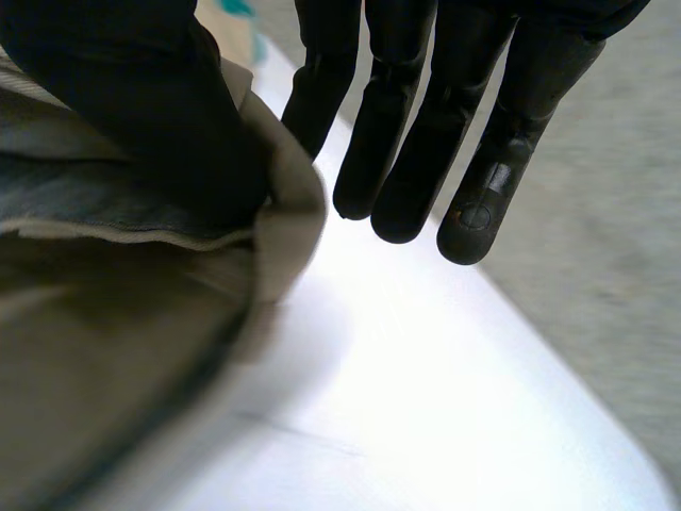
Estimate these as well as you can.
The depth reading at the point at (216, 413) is 196 millimetres.
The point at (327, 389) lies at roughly 254 millimetres from the camera.
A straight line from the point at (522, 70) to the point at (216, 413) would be 184 millimetres long.
